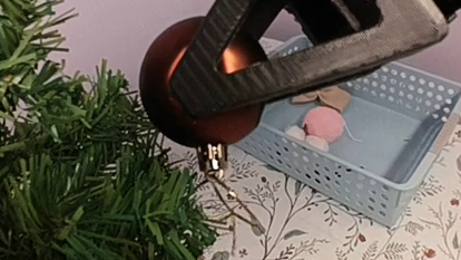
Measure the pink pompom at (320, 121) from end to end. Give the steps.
Physical span ~ 5.6 cm
Endpoints: (306, 116), (344, 131)
Apparent span = sqrt((344 - 306)**2 + (131 - 116)**2) = 41 px
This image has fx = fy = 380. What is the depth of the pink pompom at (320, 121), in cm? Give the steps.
Depth = focal length * physical span / apparent span = 380 * 5.6 / 41 = 51.9 cm
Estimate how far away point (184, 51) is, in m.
0.114
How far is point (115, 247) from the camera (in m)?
0.105
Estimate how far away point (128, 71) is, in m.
0.690
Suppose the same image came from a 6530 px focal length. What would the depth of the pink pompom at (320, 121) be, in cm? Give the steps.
Depth = focal length * physical span / apparent span = 6530 * 5.6 / 41 = 891.9 cm
